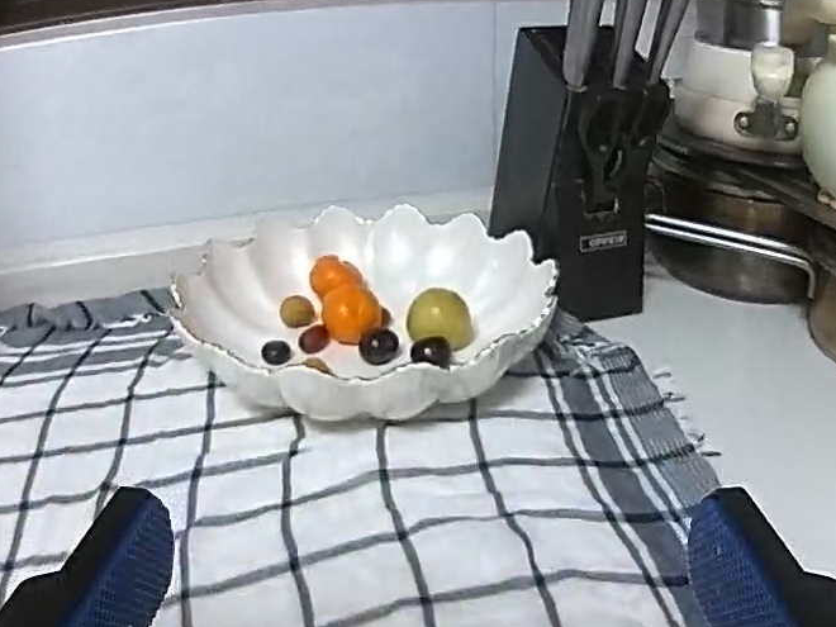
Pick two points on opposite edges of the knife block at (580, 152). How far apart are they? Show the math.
Physical size ≈ 20.1 cm
Endpoints: (559, 304), (594, 56)
Size in pixels = √((594 − 559)² + (304 − 56)²) = 250 px
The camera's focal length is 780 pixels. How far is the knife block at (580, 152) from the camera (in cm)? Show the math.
Depth = focal length × physical size ÷ size in pixels = 780 × 20.1 ÷ 250 = 62.7 cm
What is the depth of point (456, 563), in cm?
39.7
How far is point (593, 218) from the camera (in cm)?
62.2
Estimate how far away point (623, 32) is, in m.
0.530
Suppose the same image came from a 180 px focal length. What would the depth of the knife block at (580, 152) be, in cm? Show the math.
Depth = focal length × physical size ÷ size in pixels = 180 × 20.1 ÷ 250 = 14.5 cm
